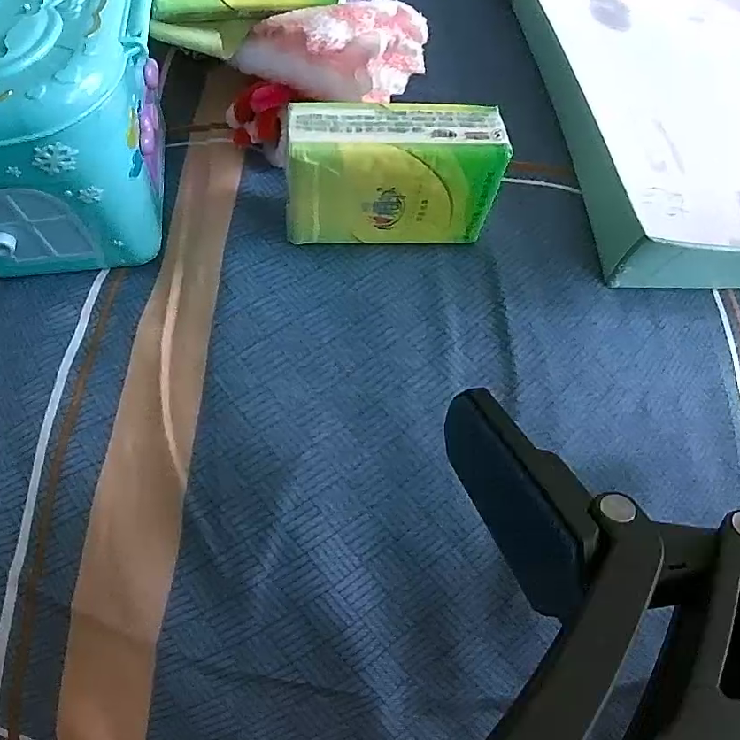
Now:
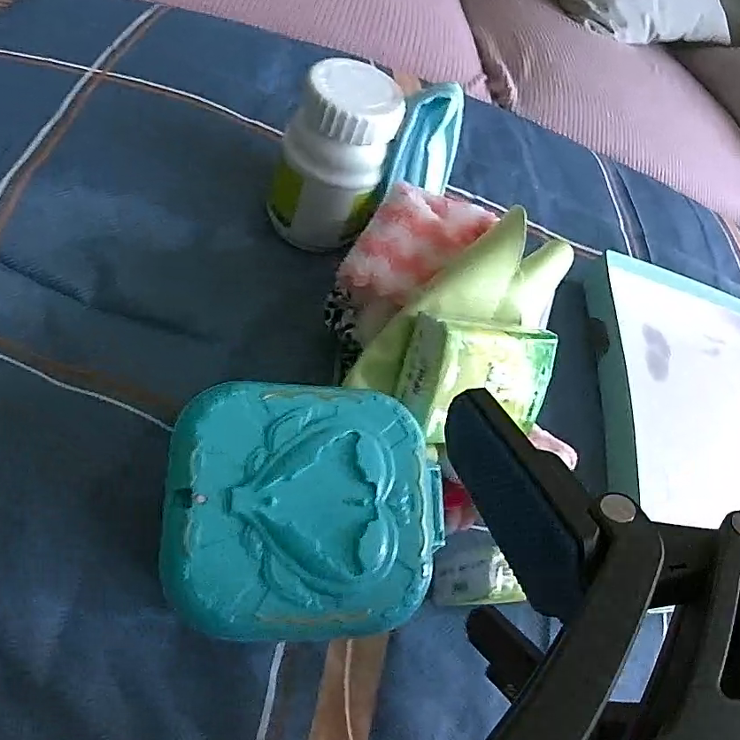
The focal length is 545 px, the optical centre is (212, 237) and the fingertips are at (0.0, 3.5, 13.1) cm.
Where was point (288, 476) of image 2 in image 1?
out of view
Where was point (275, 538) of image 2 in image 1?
out of view
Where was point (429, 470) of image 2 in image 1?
out of view
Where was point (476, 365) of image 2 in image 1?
out of view
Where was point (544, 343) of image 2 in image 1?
out of view
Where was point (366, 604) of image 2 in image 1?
[9, 85]
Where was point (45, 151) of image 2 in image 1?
out of view
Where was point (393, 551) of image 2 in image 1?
[51, 37]
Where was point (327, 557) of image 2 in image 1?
out of view
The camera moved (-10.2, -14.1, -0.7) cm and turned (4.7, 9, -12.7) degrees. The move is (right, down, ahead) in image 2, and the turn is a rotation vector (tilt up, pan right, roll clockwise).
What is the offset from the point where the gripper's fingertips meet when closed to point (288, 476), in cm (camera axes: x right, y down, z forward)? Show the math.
Match in image 1: out of view, so can't triangulate
Depth by eye ≈ 14.2 cm
Right of the camera ≈ 2.1 cm
Down from the camera ≈ 6.7 cm
From the fingertips = (right, down, depth) - fingertips = (2.1, 6.7, 14.2) - (0.0, 3.5, 13.1) = (2.1, 3.2, 1.1) cm
Is that point where the fingertips would close? no
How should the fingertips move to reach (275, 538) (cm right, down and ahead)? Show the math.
Match in image 1: out of view, so can't triangulate
Depth by eye ≈ 13.2 cm
Right of the camera ≈ 1.7 cm
Down from the camera ≈ 8.2 cm
From the fingertips = (right, down, depth) - fingertips = (1.7, 8.2, 13.2) - (0.0, 3.5, 13.1) = (1.7, 4.7, 0.1) cm
Is that point where the fingertips would close? no
